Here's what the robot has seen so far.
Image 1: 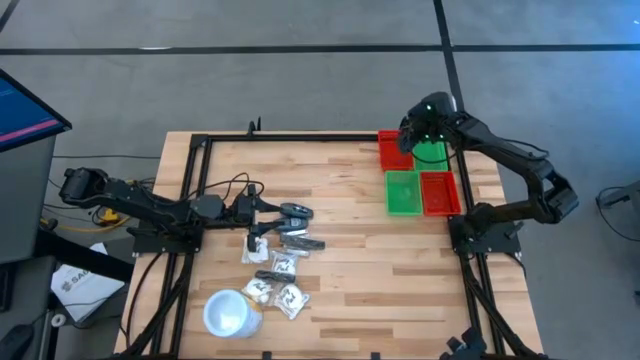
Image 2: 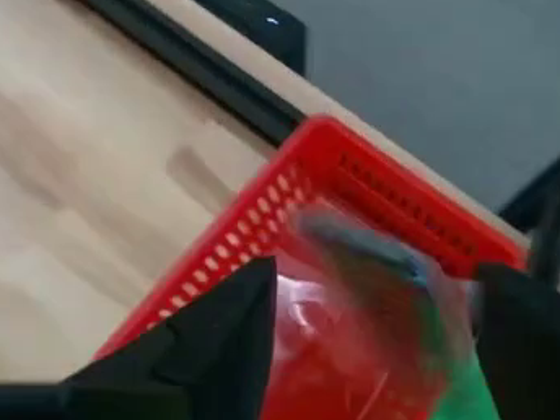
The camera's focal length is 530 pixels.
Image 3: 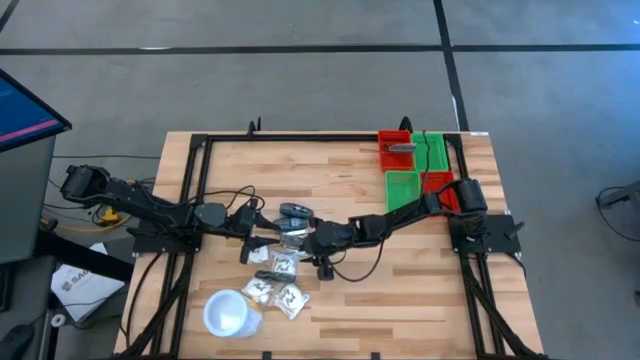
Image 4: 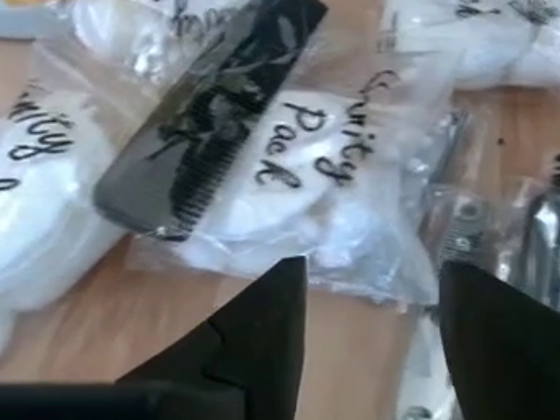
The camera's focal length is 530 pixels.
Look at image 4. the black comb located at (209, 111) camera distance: 0.164 m.
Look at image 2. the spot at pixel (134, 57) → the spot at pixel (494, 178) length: 1.044 m.
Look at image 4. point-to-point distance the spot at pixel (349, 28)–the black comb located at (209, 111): 0.095 m.
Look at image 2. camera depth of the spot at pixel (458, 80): 1.271 m.
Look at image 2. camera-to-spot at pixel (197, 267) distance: 0.226 m.
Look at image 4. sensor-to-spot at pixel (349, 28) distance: 0.226 m.
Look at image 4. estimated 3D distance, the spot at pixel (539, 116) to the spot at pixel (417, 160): 0.063 m.
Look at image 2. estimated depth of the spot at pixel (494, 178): 1.186 m.
